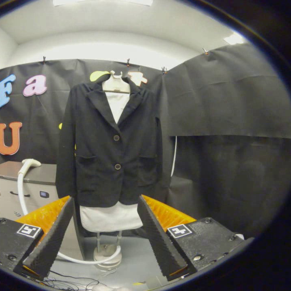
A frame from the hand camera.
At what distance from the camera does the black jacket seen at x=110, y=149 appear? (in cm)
Approx. 50.5 centimeters

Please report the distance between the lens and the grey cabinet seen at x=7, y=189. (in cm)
Approx. 29.7 centimeters

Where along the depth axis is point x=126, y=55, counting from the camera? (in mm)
Approx. 1044 millimeters

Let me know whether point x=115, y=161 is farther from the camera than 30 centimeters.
Yes

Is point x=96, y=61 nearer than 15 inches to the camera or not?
No

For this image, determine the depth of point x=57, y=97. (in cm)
Approx. 76.3 centimeters

